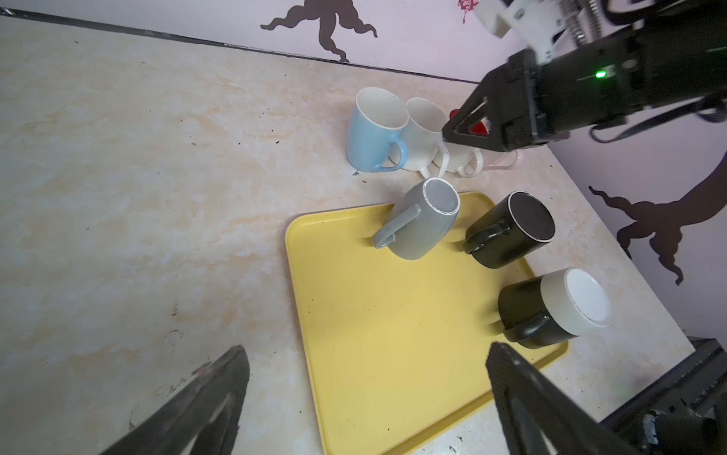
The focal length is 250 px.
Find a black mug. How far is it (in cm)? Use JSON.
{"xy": [516, 228], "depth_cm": 34.1}
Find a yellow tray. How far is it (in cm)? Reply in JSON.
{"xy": [400, 321], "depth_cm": 32.5}
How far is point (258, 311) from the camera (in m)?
0.284
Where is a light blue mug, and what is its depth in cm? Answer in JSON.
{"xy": [377, 105], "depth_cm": 39.9}
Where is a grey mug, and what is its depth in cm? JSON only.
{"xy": [422, 215], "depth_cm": 30.6}
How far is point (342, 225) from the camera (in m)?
0.366
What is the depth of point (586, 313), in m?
0.290
